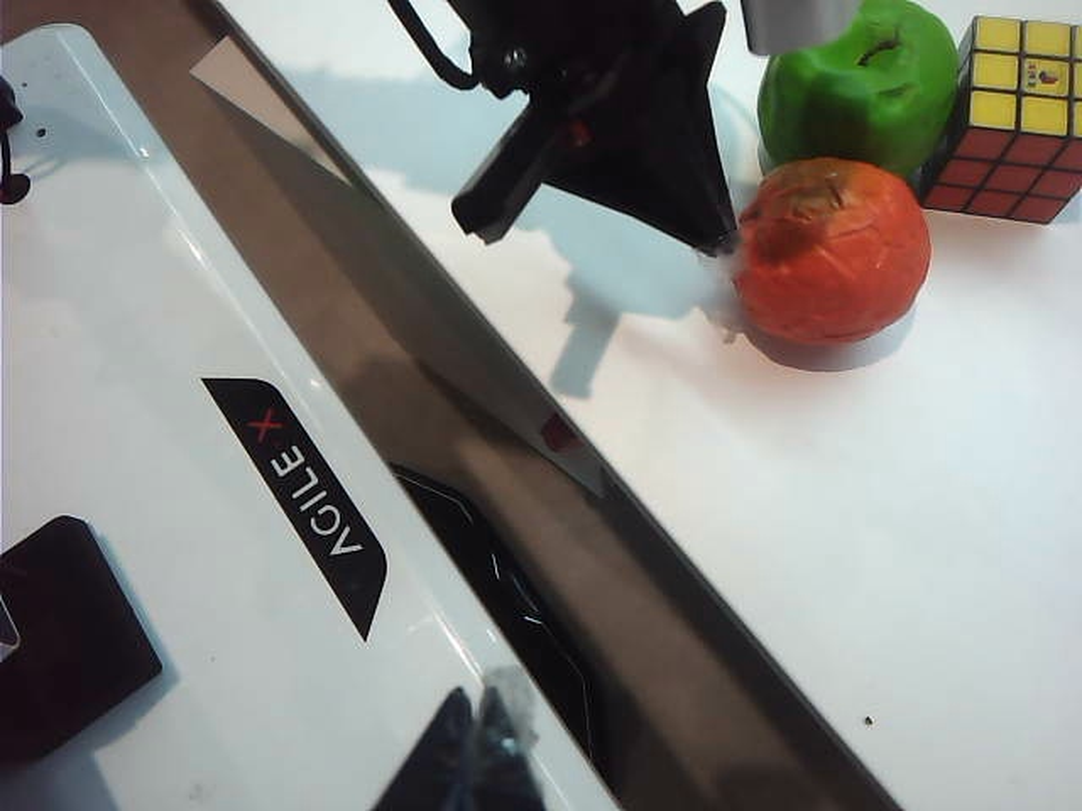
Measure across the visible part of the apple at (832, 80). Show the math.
Actual size ≈ 7.3 cm
Opposite edges: (766, 74), (954, 93)
Size in pixels = √((954 - 766)² + (93 - 74)²) = 189 px
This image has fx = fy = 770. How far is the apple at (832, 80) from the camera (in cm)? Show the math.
Distance = focal length · actual size / size in pixels = 770 · 7.3 / 189 = 29.7 cm
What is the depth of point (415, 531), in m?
0.344
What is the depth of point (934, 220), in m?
0.354
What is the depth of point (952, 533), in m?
0.312
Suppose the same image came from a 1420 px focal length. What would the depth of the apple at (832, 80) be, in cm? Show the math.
Distance = focal length · actual size / size in pixels = 1420 · 7.3 / 189 = 54.8 cm
